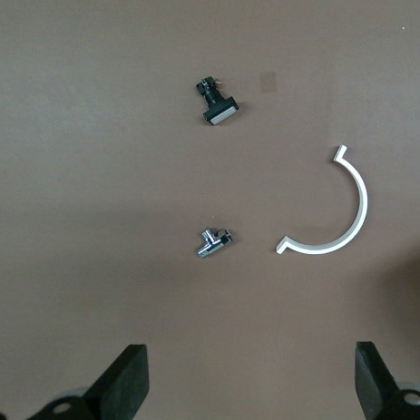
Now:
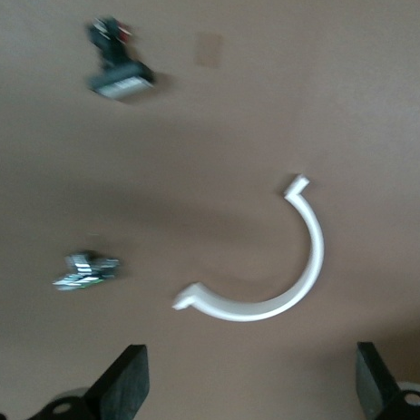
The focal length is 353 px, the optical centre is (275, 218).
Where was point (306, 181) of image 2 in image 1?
[345, 147]
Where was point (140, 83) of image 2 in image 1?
[231, 109]
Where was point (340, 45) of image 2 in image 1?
[347, 59]
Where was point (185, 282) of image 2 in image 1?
[277, 238]
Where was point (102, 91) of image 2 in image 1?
[210, 119]
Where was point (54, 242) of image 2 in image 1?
[190, 227]
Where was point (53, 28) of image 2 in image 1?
[176, 92]
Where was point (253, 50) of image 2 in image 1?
[295, 75]
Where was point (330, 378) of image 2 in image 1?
[394, 290]
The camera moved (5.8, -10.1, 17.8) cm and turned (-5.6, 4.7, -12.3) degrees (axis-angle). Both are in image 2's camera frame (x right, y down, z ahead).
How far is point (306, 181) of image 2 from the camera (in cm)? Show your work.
In image 1: (345, 147)
Lens distortion: small
Without the rotation = (345, 147) rotated by (5.6, -4.7, 12.3) degrees = (334, 126)
Parallax in y = 126 - 181 = -55 px
Pixels from centre = 126 - 218 = -92 px
Depth = (focal length * move down - pixels from centre * move ahead) / parallax = (353 * (-10.1) - (-92) * 17.8) / (-55) = (-3565.3 - (-1637.6)) / (-55) = -1927.7 / (-55) = 35.0 cm
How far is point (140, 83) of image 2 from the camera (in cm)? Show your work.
In image 1: (231, 109)
Lens distortion: small
Without the rotation = (231, 109) rotated by (5.6, -4.7, 12.3) degrees = (229, 58)
Parallax in x = 229 - 140 = 89 px
Pixels from centre = 229 - 275 = -46 px
Depth = (focal length * move right - pixels from centre * move ahead) / parallax = (353 * 5.8 - (-46) * 17.8) / 89 = (2047.4 - (-818.8)) / 89 = 2866.2 / 89 = 32.2 cm
